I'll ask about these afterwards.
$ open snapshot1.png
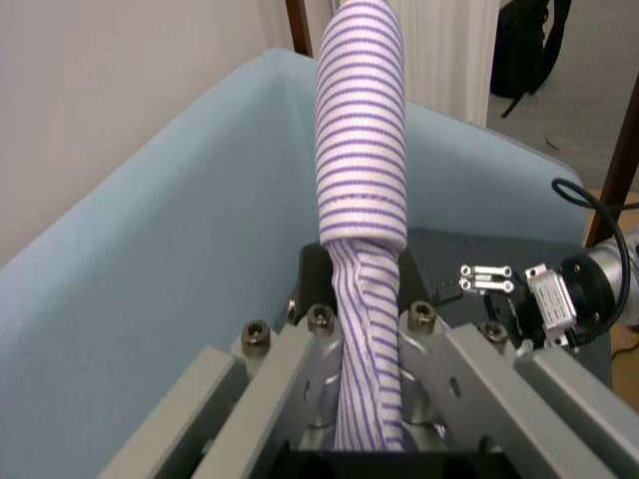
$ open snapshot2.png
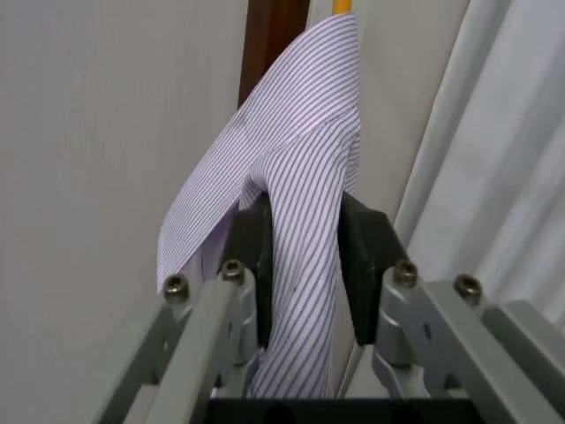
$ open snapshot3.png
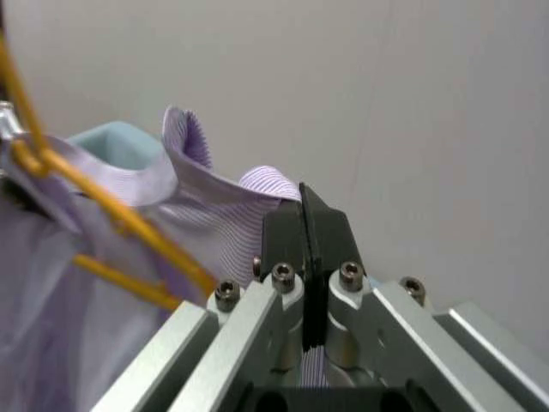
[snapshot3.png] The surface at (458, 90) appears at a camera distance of 0.557m.
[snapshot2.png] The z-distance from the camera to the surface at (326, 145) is 0.124m.
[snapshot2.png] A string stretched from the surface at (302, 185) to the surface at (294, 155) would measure 0.012m.
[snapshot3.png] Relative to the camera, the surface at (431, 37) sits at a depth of 0.571m.
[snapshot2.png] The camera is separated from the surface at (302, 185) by 0.119m.
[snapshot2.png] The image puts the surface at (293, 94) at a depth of 0.132m.
